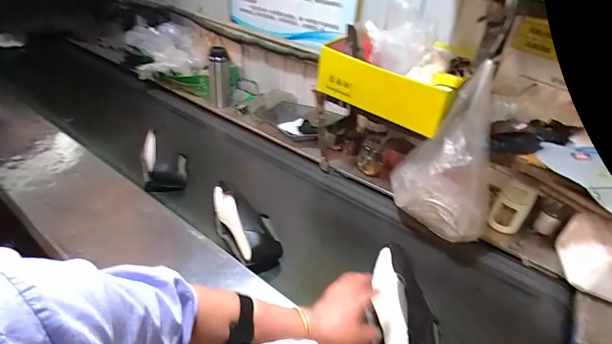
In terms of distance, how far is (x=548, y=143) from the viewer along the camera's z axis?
75.7 cm

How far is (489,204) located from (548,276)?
0.708 ft

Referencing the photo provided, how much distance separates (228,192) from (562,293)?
2.676 feet

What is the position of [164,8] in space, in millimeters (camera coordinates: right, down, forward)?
(-617, -715, 1491)

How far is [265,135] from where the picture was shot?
1244 mm

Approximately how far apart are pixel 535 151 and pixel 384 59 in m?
0.415

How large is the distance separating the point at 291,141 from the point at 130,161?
1.738ft

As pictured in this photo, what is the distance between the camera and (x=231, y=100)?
1525 mm

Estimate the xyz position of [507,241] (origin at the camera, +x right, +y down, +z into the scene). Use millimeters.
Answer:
(536, 184, 907)

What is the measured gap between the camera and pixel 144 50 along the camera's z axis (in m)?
1.384

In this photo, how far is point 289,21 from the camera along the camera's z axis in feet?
4.405

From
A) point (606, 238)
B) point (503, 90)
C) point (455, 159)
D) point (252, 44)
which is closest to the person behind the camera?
point (455, 159)

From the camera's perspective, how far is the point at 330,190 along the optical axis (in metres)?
1.143

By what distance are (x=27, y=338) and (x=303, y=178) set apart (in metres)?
1.080

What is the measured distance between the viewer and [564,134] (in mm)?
768

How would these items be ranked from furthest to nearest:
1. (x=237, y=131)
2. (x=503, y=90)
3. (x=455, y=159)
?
(x=237, y=131), (x=503, y=90), (x=455, y=159)

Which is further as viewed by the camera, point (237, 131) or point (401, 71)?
point (237, 131)

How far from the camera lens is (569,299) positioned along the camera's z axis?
2.517ft

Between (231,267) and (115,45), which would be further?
(115,45)

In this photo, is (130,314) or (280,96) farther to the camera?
(280,96)

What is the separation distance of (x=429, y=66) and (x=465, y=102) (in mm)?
192

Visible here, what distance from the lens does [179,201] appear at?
93.8cm

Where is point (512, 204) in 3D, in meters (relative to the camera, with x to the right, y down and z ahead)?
(0.536, 0.083, 0.883)
